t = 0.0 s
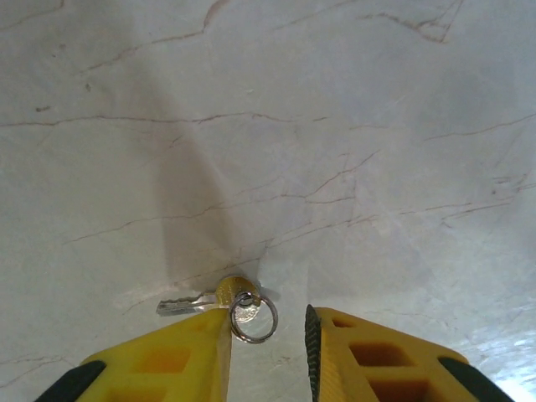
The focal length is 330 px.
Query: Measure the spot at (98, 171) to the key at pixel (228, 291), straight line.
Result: about 0.052 meters
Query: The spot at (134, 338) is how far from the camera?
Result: about 0.111 meters
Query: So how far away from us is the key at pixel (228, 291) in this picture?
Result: about 0.100 meters
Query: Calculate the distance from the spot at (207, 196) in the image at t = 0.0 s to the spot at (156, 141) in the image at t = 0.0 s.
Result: about 0.020 meters
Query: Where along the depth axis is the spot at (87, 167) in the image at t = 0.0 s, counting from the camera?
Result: about 0.092 meters
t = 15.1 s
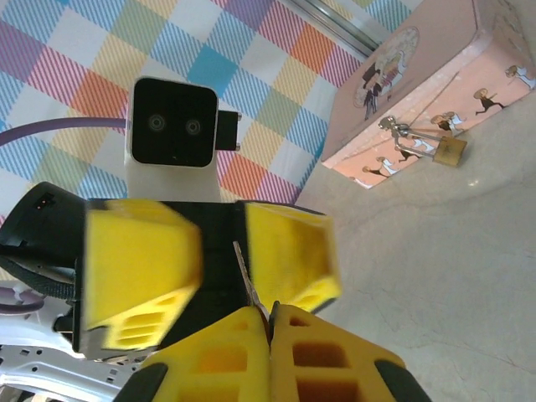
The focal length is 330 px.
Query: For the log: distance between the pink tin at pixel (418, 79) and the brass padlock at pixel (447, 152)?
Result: about 0.085 meters
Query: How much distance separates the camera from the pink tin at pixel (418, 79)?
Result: about 0.350 meters
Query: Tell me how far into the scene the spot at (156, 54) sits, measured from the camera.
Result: about 0.710 meters
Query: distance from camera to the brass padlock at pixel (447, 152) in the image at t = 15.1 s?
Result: about 0.357 meters
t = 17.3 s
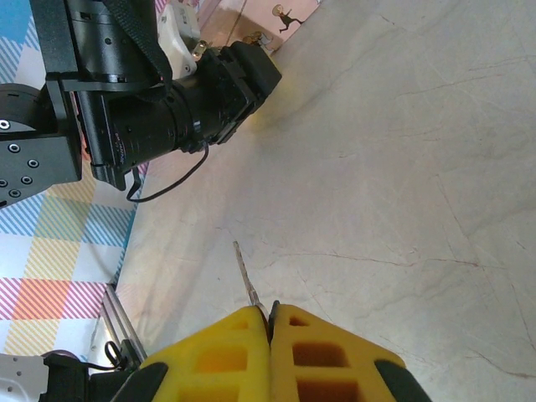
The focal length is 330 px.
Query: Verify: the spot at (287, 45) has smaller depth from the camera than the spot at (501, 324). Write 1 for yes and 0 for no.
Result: 0
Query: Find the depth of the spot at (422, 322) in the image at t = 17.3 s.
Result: about 0.194 meters
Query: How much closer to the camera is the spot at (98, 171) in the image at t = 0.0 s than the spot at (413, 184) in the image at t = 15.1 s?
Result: 0.321 meters
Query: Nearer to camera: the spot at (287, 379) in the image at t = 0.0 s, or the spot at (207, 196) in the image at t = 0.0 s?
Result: the spot at (207, 196) in the image at t = 0.0 s
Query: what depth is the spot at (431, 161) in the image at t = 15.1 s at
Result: about 0.403 meters
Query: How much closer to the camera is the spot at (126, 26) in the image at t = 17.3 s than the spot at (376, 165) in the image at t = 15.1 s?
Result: 0.259 meters
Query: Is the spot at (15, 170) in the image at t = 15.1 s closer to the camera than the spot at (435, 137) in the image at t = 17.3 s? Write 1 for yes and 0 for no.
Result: 0
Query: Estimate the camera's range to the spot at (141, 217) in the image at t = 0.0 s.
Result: about 0.097 meters
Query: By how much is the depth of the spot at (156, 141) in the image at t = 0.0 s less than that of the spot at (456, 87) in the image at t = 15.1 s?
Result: 0.243 meters
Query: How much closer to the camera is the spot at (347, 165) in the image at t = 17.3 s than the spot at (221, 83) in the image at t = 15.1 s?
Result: 0.486 meters
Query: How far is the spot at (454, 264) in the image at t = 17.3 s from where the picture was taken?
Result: about 0.187 meters
